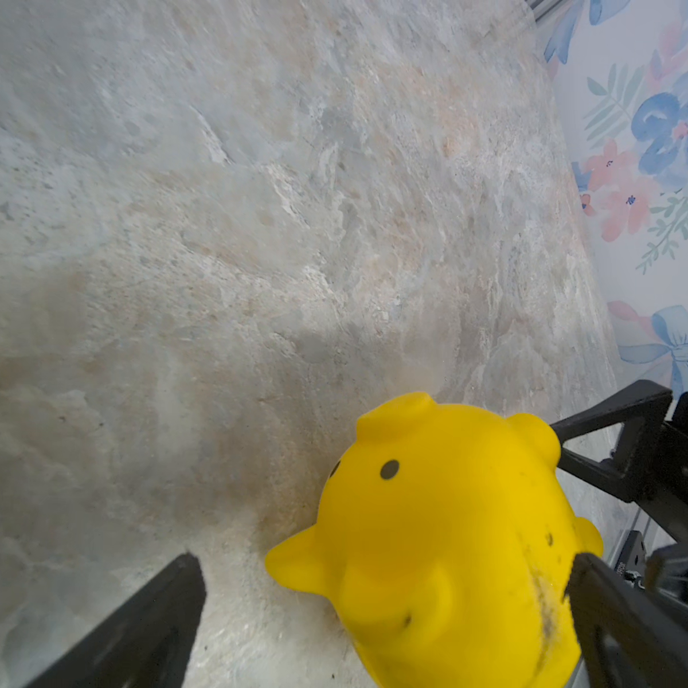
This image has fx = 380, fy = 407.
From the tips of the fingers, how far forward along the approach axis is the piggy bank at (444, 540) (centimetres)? 1.6 cm
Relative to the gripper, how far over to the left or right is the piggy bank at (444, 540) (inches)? right by 0.7 in
